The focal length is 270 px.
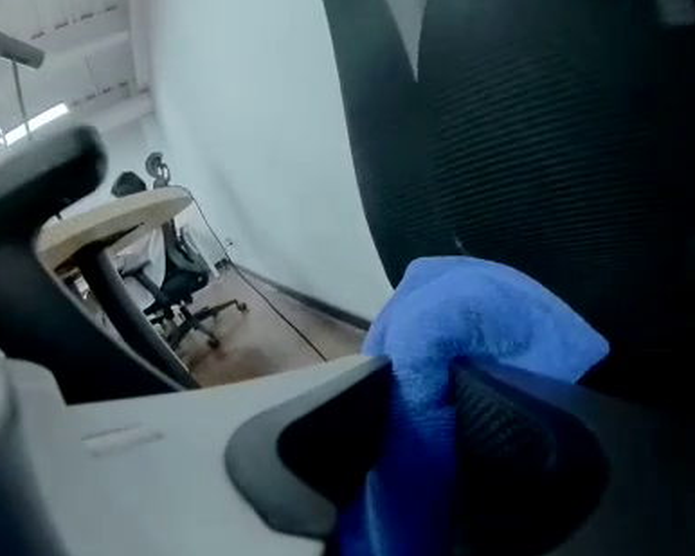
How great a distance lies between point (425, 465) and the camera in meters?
0.097

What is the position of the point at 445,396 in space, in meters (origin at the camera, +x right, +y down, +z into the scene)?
(0.036, 0.048, 0.101)

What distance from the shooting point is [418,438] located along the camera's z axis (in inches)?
3.88

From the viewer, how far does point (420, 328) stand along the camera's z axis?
0.340 feet

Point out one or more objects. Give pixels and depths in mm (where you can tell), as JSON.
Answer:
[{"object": "cloth", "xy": [474, 324], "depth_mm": 98}, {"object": "mesh backrest", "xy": [661, 108]}]

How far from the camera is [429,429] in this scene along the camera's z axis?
98 millimetres

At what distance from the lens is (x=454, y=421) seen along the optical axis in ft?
0.320

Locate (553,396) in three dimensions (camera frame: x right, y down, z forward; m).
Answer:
(0.056, 0.038, 0.063)

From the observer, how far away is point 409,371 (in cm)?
10.3

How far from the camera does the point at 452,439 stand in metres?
0.096

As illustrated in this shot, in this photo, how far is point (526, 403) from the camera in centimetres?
6.5
